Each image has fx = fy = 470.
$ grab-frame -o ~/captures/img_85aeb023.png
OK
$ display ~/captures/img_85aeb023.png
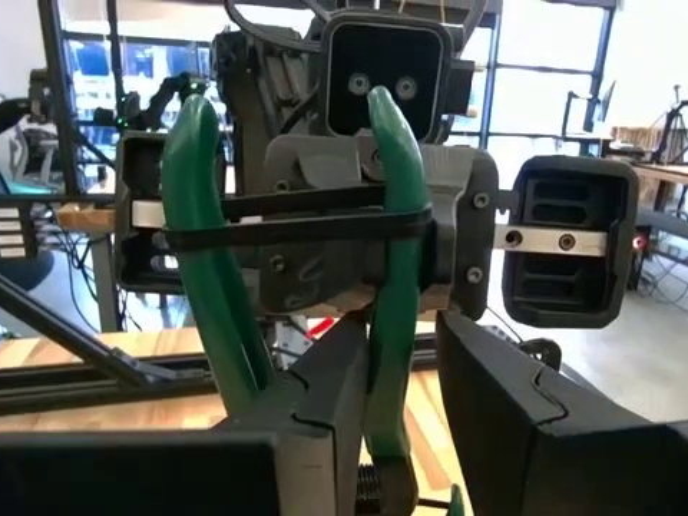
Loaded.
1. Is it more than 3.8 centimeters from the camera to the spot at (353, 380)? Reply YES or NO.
YES.
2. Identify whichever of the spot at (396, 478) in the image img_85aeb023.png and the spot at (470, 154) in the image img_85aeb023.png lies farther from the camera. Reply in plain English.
For the spot at (396, 478) in the image img_85aeb023.png versus the spot at (470, 154) in the image img_85aeb023.png, the deeper object is the spot at (470, 154) in the image img_85aeb023.png.
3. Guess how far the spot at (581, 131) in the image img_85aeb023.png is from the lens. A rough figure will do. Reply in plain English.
The distance between the lens and the spot at (581, 131) in the image img_85aeb023.png is 434 centimeters.
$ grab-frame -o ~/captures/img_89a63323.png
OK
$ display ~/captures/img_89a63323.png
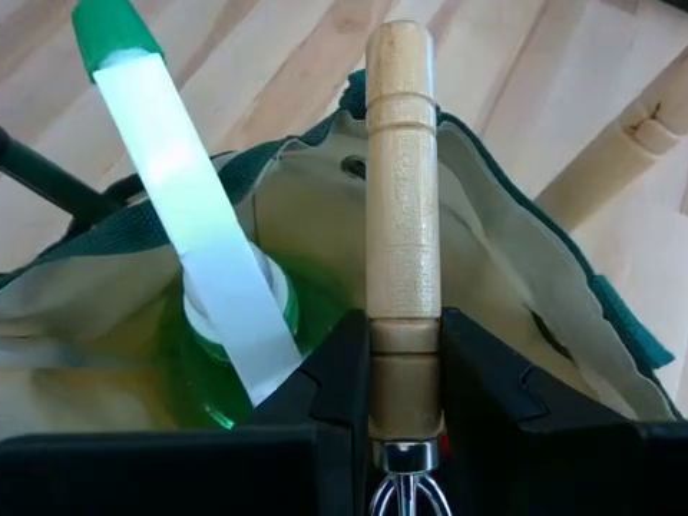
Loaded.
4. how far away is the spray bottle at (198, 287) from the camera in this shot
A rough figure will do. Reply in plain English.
The spray bottle at (198, 287) is at a depth of 9 centimeters.
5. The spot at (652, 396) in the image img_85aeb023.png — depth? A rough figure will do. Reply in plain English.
Along the camera's viewing axis, the spot at (652, 396) in the image img_85aeb023.png is 196 centimeters out.
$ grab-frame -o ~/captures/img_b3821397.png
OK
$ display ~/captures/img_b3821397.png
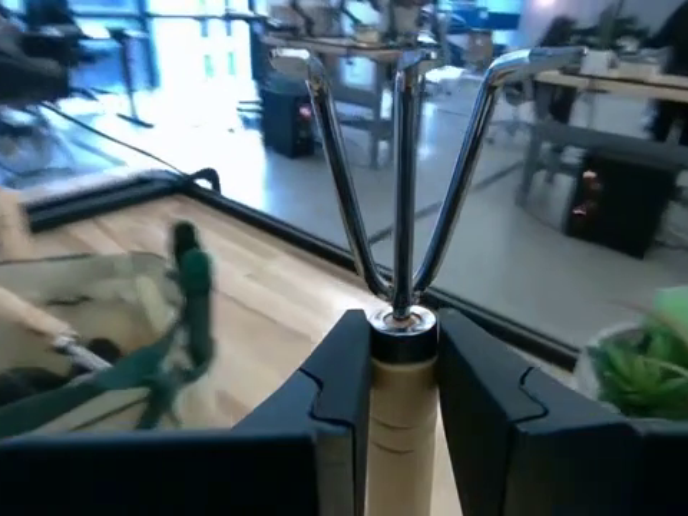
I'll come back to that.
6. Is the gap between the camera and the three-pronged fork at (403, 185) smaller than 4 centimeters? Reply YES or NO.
NO.
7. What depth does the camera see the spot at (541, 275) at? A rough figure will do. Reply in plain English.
The z-distance from the camera to the spot at (541, 275) is 219 centimeters.
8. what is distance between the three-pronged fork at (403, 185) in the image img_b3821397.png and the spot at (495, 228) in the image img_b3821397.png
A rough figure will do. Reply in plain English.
Taking depth into account, the three-pronged fork at (403, 185) in the image img_b3821397.png and the spot at (495, 228) in the image img_b3821397.png are 269 centimeters apart.
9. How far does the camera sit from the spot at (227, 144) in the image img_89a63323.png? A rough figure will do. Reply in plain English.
The photo places the spot at (227, 144) in the image img_89a63323.png at a depth of 29 centimeters.
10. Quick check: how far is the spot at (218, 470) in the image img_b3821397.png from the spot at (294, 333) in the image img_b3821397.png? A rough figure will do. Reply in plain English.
A string stretched from the spot at (218, 470) in the image img_b3821397.png to the spot at (294, 333) in the image img_b3821397.png would measure 45 centimeters.
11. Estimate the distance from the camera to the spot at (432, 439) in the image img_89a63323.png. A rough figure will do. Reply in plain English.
Relative to the camera, the spot at (432, 439) in the image img_89a63323.png sits at a depth of 9 centimeters.
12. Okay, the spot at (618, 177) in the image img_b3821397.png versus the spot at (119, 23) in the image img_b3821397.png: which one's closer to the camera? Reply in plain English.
Of the spot at (618, 177) in the image img_b3821397.png and the spot at (119, 23) in the image img_b3821397.png, the shallower in depth is the spot at (618, 177) in the image img_b3821397.png.
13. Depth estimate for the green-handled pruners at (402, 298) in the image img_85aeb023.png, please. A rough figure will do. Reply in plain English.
From where the picture was taken, the green-handled pruners at (402, 298) in the image img_85aeb023.png is about 9 centimeters away.
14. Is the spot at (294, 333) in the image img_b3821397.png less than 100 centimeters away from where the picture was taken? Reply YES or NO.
YES.
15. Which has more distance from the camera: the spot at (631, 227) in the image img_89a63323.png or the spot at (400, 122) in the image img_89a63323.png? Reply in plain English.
Between the spot at (400, 122) in the image img_89a63323.png and the spot at (631, 227) in the image img_89a63323.png, the object deeper in the scene is the spot at (631, 227) in the image img_89a63323.png.
